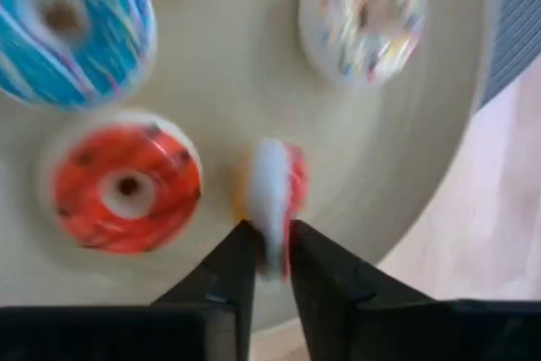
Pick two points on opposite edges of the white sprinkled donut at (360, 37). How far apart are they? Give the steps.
Actual size ~ 4.4 cm
Opposite edges: (301, 42), (417, 42)
Apparent size = 417 - 301 = 116 px
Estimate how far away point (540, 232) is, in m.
0.239
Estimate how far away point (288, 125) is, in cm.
13.2
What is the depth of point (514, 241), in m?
0.230
